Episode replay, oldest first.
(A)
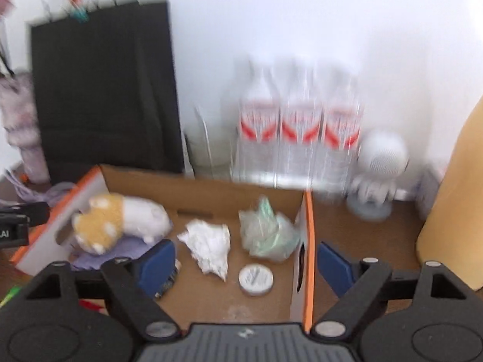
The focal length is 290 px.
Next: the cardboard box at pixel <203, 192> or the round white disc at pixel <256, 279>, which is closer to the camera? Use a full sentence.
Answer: Comparing the cardboard box at pixel <203, 192> and the round white disc at pixel <256, 279>, the smaller distance from the camera belongs to the round white disc.
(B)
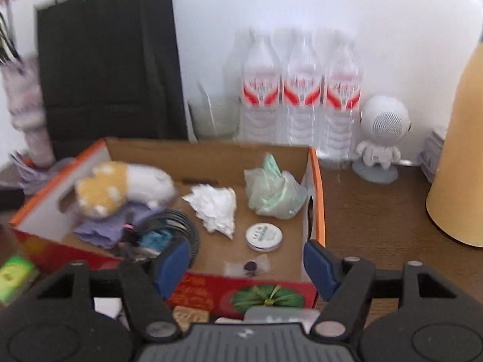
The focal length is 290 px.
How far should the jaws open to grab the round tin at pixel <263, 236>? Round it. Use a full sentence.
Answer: Width-wise, the round tin at pixel <263, 236> comes in at 4 centimeters.
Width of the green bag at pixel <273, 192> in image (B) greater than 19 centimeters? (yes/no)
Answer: No
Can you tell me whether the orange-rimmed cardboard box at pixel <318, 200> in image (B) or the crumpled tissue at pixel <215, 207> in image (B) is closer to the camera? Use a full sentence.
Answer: Comparing the orange-rimmed cardboard box at pixel <318, 200> in image (B) and the crumpled tissue at pixel <215, 207> in image (B), the smaller distance from the camera belongs to the orange-rimmed cardboard box.
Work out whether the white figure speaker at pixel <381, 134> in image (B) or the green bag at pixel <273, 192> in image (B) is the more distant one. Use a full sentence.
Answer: Between the white figure speaker at pixel <381, 134> in image (B) and the green bag at pixel <273, 192> in image (B), the one lying at greater depth is the white figure speaker.
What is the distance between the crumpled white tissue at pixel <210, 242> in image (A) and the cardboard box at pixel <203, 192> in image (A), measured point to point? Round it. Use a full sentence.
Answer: The straight-line distance between the crumpled white tissue at pixel <210, 242> in image (A) and the cardboard box at pixel <203, 192> in image (A) is 8 centimeters.
